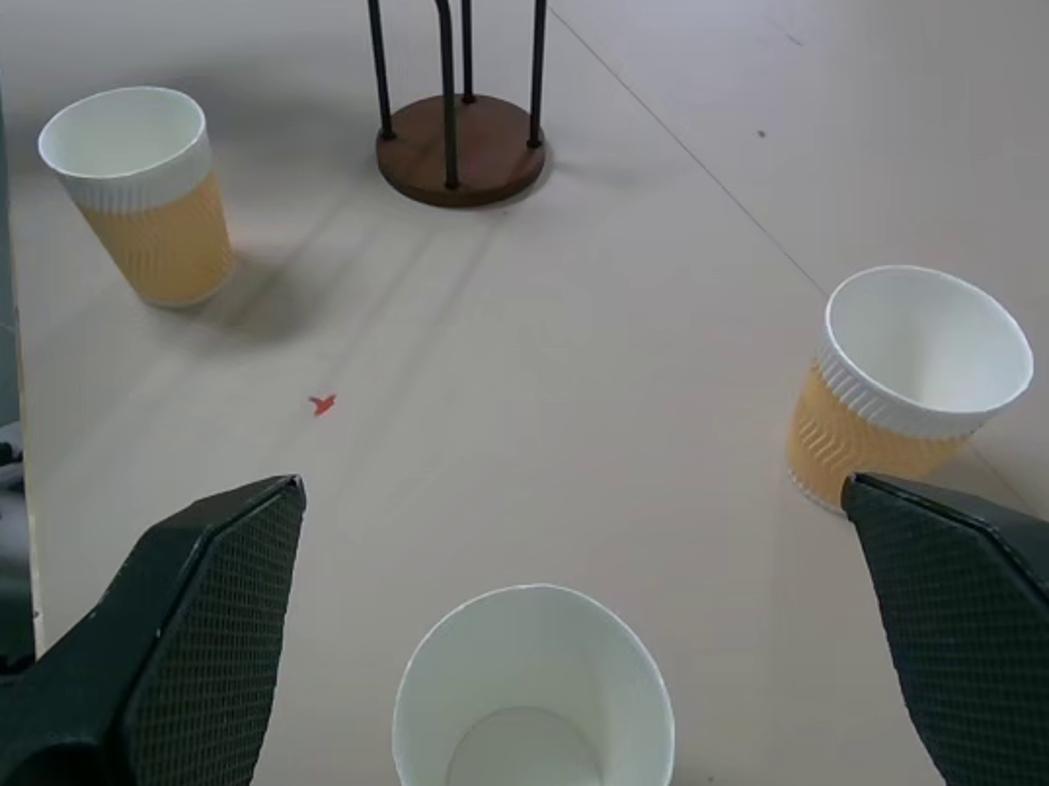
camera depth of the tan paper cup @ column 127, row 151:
0.38 m
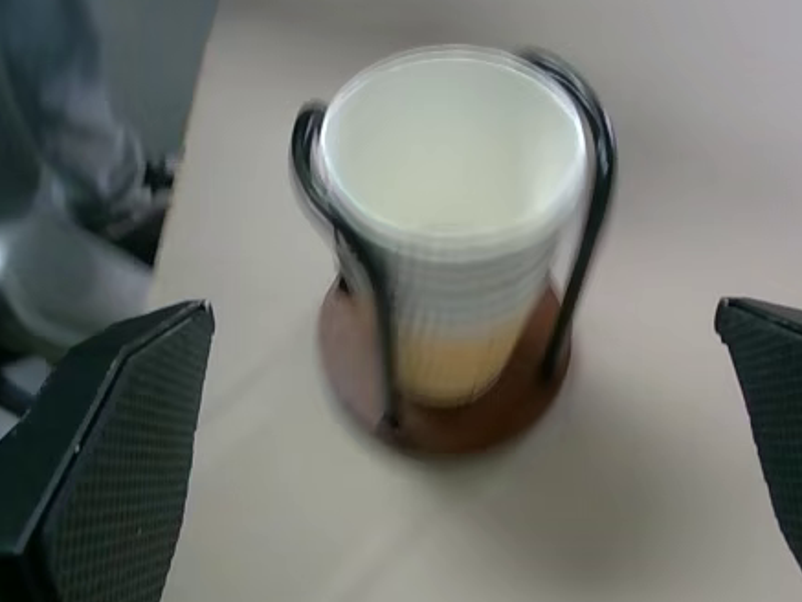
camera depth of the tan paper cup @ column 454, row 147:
0.23 m
